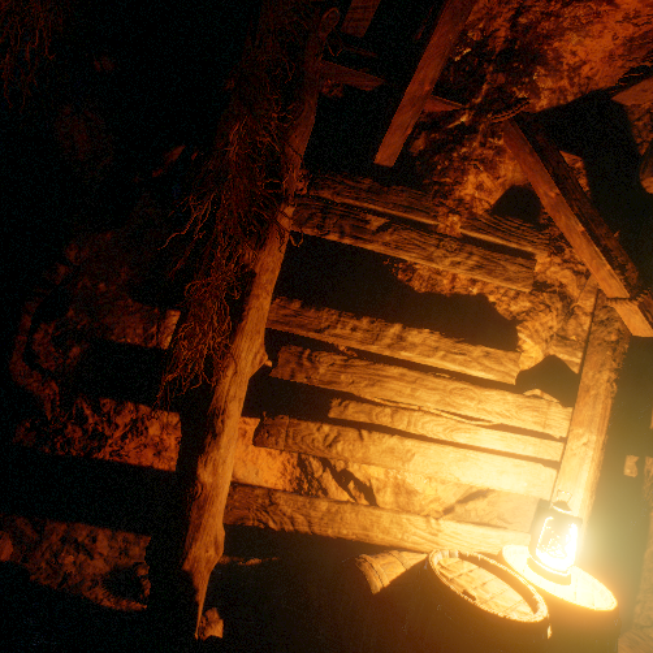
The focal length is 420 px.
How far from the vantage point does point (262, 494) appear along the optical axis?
290 centimetres

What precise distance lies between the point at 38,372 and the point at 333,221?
239cm

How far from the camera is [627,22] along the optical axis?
2264mm

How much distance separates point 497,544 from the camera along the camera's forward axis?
10.9ft

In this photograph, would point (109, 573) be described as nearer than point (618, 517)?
Yes

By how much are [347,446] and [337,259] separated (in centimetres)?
138

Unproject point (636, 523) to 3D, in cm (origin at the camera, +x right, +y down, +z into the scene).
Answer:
(290, 183, 433)

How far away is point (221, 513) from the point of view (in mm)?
2660

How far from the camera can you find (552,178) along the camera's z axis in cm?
277

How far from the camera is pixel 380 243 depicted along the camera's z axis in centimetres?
298

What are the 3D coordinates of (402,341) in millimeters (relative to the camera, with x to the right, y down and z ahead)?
(534, 95, 3061)

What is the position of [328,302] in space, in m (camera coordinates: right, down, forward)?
(0.00, -0.20, 3.27)

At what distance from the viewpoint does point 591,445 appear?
3141 millimetres

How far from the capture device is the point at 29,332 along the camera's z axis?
284cm

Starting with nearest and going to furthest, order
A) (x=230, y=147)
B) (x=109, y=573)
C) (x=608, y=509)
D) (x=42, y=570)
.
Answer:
1. (x=230, y=147)
2. (x=42, y=570)
3. (x=109, y=573)
4. (x=608, y=509)

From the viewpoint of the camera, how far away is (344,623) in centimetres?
305

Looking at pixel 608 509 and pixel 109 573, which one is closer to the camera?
pixel 109 573

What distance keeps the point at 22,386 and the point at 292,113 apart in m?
2.67

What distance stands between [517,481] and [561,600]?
94 cm

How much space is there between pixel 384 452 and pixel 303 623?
1242 millimetres

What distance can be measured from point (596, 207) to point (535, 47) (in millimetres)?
1270

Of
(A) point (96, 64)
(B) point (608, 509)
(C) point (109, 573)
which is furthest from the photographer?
(B) point (608, 509)

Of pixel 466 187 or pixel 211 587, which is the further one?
pixel 211 587
